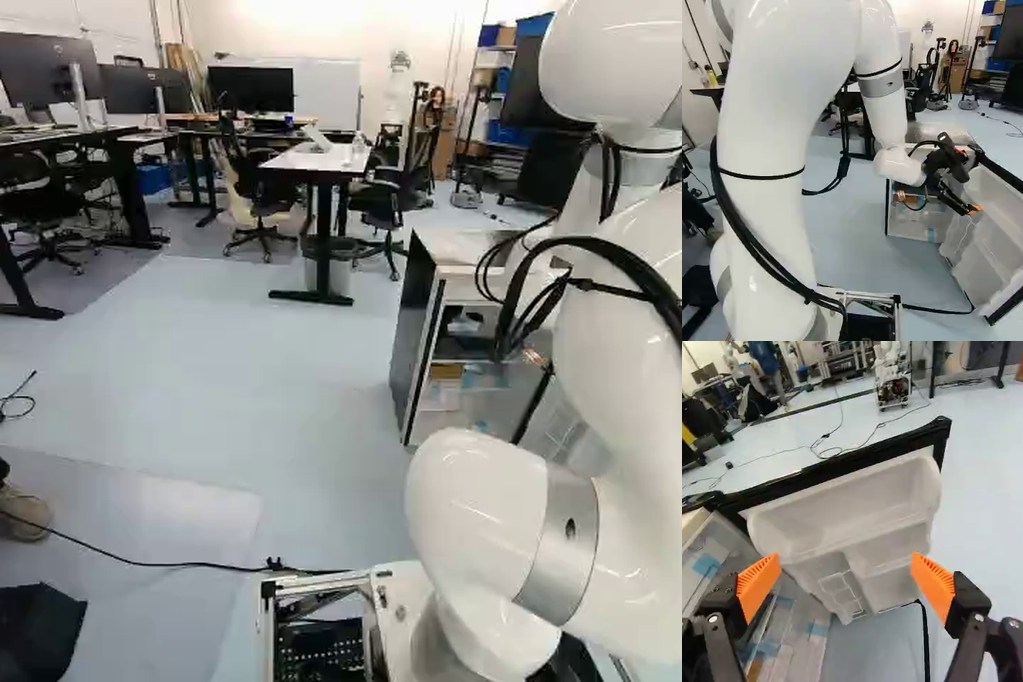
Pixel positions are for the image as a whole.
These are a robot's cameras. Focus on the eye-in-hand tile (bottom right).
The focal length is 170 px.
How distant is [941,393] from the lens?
8.441 ft

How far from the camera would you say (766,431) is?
133.08 inches

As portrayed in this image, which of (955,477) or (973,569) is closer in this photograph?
(973,569)

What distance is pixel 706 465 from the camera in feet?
9.64

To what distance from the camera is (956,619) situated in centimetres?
10.9

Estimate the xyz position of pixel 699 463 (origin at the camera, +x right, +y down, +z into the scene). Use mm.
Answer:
(-2770, -869, 2958)

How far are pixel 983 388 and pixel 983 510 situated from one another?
233.7 centimetres

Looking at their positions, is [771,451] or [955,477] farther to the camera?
[771,451]

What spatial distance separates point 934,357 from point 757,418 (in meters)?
3.89

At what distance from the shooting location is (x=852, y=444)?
7.021ft

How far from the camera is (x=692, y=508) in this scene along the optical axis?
298 millimetres

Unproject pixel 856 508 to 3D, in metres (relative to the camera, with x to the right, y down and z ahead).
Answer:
(0.009, -0.006, 0.371)

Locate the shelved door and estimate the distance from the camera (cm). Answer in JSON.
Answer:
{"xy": [840, 512], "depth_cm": 36.9}

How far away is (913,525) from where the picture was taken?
1.291 ft

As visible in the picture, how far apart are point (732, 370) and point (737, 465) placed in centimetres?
366.2

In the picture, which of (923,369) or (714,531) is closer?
(714,531)

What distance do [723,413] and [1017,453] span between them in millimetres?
5962

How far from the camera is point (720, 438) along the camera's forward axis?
3414mm
